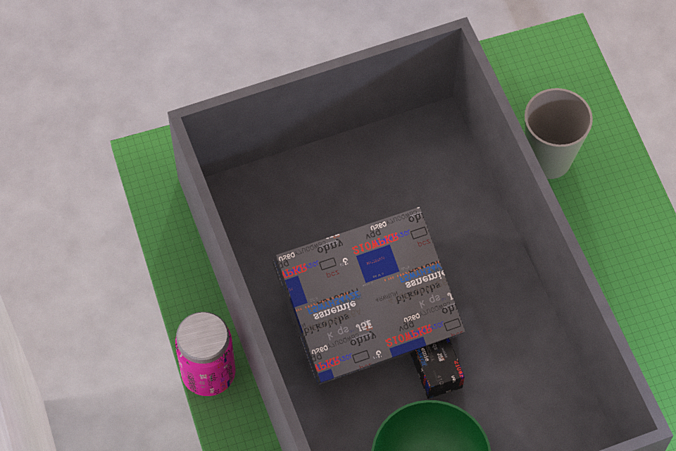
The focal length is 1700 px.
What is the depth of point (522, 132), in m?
2.090
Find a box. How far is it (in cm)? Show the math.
Position in the image: (367, 296)
Edges: (293, 321), (442, 269)
Size in pixels = sqrt((442 - 293)**2 + (321 - 269)**2) = 158 px
Physical size ~ 19.5 cm
Distance from the camera = focal length * physical size / size in pixels = 1700 * 19.5 / 158 = 209.8 cm
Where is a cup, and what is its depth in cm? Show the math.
Position in the image: (557, 127)
Edges: (542, 91), (575, 157)
Size in pixels = sqrt((575 - 542)**2 + (157 - 91)**2) = 74 px
Physical size ~ 9.4 cm
Distance from the camera = focal length * physical size / size in pixels = 1700 * 9.4 / 74 = 215.9 cm
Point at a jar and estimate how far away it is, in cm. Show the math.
Position in the image: (205, 354)
Edges: (177, 357), (233, 349)
Size in pixels = sqrt((233 - 177)**2 + (357 - 349)**2) = 57 px
Physical size ~ 6.6 cm
Distance from the camera = focal length * physical size / size in pixels = 1700 * 6.6 / 57 = 196.8 cm
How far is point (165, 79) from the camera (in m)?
3.281
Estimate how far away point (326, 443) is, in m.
2.082
